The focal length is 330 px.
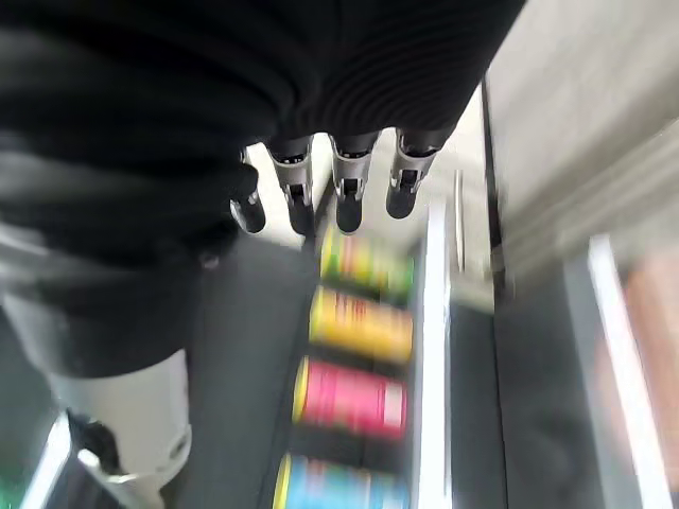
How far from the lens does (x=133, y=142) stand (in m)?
0.046

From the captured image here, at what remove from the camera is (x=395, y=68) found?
66mm

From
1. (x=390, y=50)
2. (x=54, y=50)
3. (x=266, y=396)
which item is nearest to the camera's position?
(x=54, y=50)

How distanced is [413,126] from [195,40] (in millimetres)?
58

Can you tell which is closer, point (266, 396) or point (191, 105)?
point (191, 105)

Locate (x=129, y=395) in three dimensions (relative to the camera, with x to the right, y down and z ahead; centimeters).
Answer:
(-3.6, 2.3, 6.3)

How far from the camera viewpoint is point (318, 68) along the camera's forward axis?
61 millimetres

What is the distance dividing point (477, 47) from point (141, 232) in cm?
6.8

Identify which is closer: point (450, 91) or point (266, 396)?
point (450, 91)

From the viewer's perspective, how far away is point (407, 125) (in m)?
0.086

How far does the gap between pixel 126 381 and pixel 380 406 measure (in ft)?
1.550

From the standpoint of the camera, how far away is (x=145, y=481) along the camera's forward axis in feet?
0.246

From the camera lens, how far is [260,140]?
63 mm

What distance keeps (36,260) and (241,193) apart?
0.033 m

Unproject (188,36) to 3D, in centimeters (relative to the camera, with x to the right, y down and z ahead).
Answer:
(-1.8, -3.1, 4.4)

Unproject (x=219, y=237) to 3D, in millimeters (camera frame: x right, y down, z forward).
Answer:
(-19, -6, 62)

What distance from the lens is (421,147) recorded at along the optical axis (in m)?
0.116

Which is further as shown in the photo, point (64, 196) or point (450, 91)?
point (450, 91)

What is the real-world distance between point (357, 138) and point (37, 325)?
0.091m

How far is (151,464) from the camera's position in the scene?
2.90 inches

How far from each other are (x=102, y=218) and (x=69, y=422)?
4.7 centimetres

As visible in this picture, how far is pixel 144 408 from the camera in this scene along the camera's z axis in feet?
0.217

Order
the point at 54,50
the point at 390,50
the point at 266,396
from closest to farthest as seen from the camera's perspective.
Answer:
the point at 54,50 < the point at 390,50 < the point at 266,396
